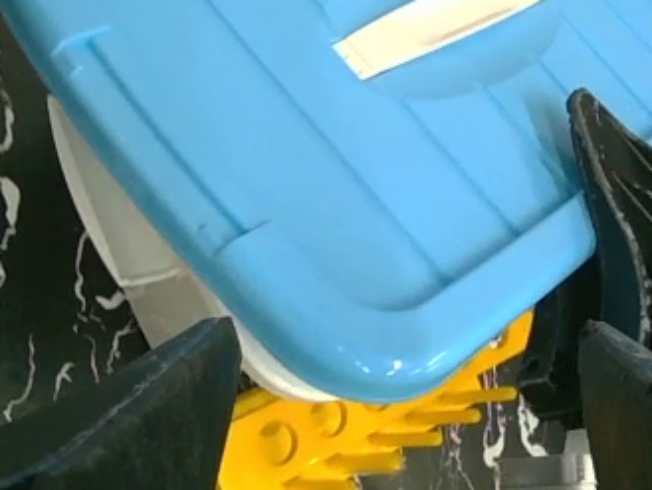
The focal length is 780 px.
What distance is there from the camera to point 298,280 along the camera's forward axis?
25.0 cm

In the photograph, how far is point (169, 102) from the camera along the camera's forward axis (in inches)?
10.77

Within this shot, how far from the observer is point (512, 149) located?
32.1 centimetres

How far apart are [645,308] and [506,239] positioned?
5.7 cm

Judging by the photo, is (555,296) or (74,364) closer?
(555,296)

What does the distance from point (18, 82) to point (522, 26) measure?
28.6cm

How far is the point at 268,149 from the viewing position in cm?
28.0

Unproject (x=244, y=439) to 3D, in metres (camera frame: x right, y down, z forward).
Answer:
(-0.039, 0.094, 0.382)

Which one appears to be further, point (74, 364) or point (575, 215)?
point (74, 364)

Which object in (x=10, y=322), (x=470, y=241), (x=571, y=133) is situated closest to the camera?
(x=470, y=241)

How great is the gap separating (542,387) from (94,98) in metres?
0.194

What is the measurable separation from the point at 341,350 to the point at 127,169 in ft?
0.301

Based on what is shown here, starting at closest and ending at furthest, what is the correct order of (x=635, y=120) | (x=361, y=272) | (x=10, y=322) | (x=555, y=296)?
1. (x=361, y=272)
2. (x=555, y=296)
3. (x=635, y=120)
4. (x=10, y=322)

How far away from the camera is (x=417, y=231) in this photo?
28.1cm

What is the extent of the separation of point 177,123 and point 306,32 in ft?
0.251

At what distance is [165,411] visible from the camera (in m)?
0.108

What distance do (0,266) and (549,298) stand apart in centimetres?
29.2

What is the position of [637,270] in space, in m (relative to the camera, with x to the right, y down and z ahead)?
(0.117, 0.010, 0.280)

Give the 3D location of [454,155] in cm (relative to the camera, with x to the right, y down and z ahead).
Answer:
(5.2, -3.6, 30.9)

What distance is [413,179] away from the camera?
0.296 meters

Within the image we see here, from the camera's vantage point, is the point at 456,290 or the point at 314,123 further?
the point at 314,123

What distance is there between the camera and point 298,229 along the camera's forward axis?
0.265 meters

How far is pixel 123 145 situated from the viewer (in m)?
0.259
